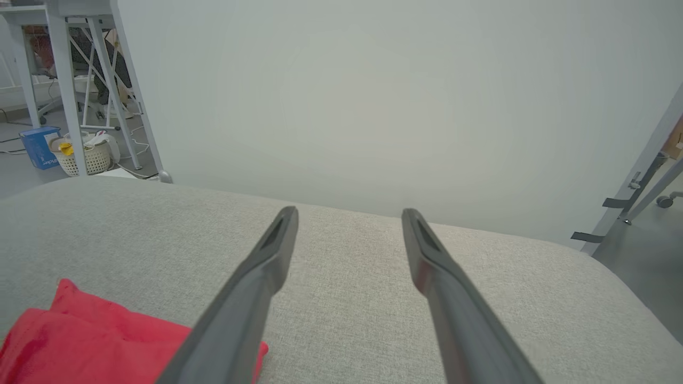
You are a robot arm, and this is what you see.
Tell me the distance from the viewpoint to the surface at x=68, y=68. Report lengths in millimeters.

Close to 857 mm.

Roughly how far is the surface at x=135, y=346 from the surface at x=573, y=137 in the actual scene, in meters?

It's about 0.66 m.

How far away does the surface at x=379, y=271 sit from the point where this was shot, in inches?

Estimated at 12 in.

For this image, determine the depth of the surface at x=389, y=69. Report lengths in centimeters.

Roughly 48 cm.

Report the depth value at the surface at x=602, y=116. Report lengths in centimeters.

That's 42 cm.

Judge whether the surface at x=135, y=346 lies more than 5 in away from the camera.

yep

